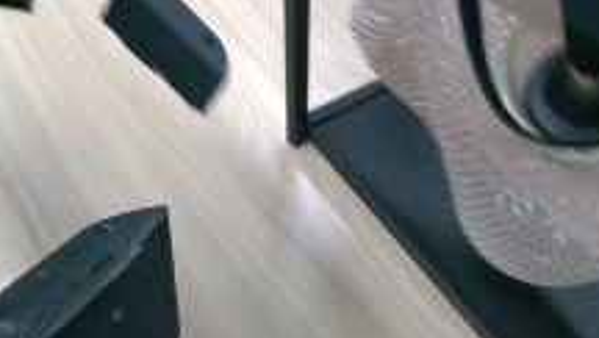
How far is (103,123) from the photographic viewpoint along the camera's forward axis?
0.418 metres

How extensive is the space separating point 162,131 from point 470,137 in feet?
0.738

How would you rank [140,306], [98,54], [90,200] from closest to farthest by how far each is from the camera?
[140,306], [90,200], [98,54]

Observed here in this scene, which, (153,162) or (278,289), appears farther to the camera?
(153,162)

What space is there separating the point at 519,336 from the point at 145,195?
9.28 inches

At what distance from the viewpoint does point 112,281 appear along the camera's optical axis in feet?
0.242

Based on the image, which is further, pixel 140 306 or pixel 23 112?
pixel 23 112

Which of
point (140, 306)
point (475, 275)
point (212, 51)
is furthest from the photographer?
point (475, 275)

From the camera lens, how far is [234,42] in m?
0.469

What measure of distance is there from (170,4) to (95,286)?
12.0 cm

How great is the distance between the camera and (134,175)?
0.393 metres

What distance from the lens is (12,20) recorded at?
1.568 ft

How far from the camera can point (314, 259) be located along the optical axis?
356 millimetres

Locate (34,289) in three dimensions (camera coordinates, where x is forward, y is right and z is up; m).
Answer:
(0.070, -0.029, -0.013)

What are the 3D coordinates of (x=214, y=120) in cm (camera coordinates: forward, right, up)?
(42.1, -5.5, 3.2)

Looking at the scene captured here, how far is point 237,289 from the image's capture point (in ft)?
1.132

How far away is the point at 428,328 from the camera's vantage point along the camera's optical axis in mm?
330

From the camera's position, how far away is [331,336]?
32.7 centimetres

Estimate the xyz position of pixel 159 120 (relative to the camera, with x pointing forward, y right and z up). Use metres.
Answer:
(0.421, -0.091, 0.032)

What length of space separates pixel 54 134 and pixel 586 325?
0.348 metres

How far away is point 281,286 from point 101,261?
275mm

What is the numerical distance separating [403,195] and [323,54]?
0.488 ft

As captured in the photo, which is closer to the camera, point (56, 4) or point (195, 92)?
point (195, 92)
